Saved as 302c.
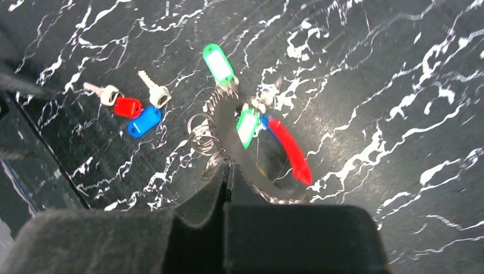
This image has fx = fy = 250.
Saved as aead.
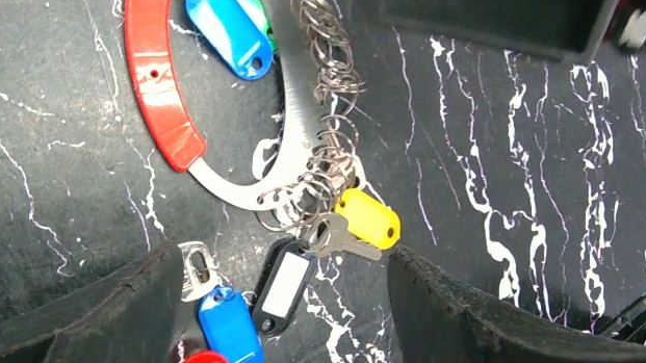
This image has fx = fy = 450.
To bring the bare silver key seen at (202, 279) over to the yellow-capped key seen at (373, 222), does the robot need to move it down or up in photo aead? Up
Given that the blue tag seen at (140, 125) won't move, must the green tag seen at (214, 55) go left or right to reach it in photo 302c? Left
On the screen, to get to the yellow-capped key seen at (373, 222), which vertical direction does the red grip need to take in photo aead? Down
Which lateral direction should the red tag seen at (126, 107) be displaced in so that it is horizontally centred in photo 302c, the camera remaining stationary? Right
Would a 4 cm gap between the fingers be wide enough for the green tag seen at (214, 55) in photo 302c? Yes
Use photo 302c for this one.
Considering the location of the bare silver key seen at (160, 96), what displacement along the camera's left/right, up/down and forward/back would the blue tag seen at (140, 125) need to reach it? Right 2.6 cm, then up 3.3 cm, then back 0.4 cm
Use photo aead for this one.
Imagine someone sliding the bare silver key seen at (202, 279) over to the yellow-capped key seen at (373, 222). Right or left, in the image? Right
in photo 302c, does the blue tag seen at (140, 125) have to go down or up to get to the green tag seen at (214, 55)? Up
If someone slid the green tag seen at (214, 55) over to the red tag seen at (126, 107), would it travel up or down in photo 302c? Down
